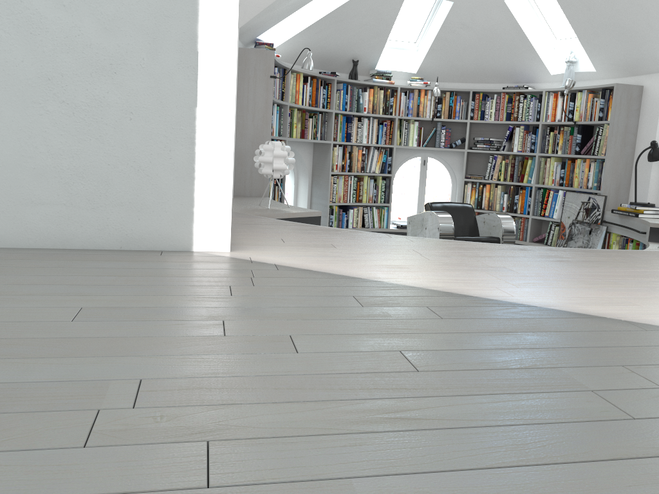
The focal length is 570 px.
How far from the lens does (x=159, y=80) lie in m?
2.42

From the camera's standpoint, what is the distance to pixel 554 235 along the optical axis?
687 centimetres

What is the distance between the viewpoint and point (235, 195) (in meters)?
5.41

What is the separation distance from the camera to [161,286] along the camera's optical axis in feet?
6.25

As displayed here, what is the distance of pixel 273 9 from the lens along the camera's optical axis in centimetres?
497

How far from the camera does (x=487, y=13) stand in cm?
654

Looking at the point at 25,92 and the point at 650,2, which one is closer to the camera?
the point at 25,92

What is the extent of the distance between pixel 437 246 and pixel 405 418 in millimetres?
2112

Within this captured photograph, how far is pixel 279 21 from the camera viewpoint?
18.5ft

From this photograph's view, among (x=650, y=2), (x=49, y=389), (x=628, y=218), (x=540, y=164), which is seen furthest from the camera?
(x=540, y=164)

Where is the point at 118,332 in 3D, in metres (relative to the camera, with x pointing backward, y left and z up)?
(-1.43, 0.53, -0.26)

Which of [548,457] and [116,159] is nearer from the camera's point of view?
[548,457]

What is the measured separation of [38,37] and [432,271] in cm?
187

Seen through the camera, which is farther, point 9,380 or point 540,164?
point 540,164

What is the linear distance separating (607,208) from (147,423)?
6297mm

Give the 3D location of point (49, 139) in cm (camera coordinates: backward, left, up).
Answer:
(-236, 116, 38)

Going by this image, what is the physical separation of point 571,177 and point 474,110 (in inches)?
58.8

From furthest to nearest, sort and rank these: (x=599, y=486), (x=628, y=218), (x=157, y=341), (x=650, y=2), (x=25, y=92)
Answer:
(x=628, y=218), (x=650, y=2), (x=25, y=92), (x=157, y=341), (x=599, y=486)

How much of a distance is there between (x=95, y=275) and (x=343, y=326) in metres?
0.96

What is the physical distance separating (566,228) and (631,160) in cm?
100

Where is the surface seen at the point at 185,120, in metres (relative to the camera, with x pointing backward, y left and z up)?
(-2.46, 0.62, 0.47)

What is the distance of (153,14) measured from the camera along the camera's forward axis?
2372mm

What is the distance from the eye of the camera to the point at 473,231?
228 inches
